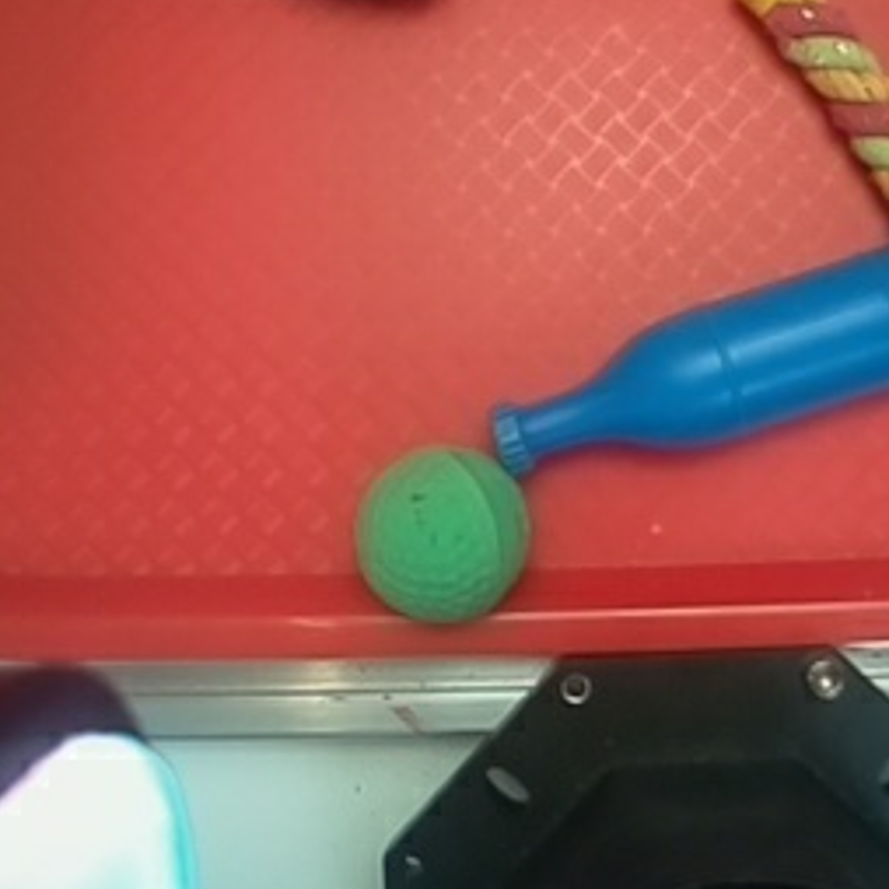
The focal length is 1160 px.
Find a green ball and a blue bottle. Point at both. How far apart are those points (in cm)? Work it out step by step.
Green ball: pixel (442, 533), depth ≈ 25.7 cm
Blue bottle: pixel (736, 365), depth ≈ 26.3 cm
Gap in the image plane ≈ 7.6 cm
Depth gap = 26.3 − 25.7 = 0.6 cm
Distance = √(gap in the image plane² + depth gap²) = √(7.6² + 0.6²) = 7.6 cm
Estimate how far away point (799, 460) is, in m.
0.29
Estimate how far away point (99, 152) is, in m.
0.29
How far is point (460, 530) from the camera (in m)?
0.26
